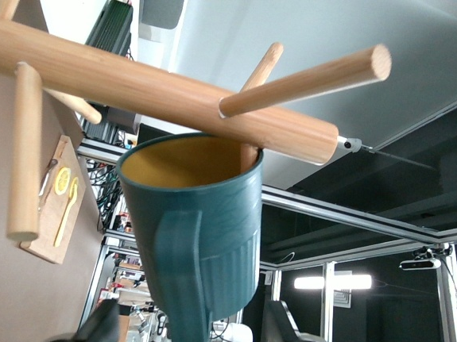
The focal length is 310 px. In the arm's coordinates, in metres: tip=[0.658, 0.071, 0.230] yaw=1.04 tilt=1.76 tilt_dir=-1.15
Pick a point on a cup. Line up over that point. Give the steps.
Cup: at (194, 206)
Spot straight below the gripper: (194, 310)
Gap right in the picture: about 0.054 m
Gap up in the picture: about -0.021 m, ignoring height (the point only appears above the landing spot because of the viewpoint)
Picture right, in the arm's axes = (cos(yaw), sin(yaw)) = (cos(1.04), sin(1.04)) = (0.506, 0.862)
Picture up, in the arm's axes = (-sin(yaw), cos(yaw)) = (-0.862, 0.506)
Move = gap right * picture right + gap up * picture up = 0.054 * (0.506, 0.862) + (-0.021) * (-0.862, 0.506) = (0.045, 0.036) m
Target = tip + move = (0.658, 0.071) + (0.045, 0.036) = (0.703, 0.107) m
Distance to move = sqrt(0.045^2 + 0.036^2) = 0.058 m
Lined up before moving (within 0.02 m)? 0.058 >= 0.02, so no
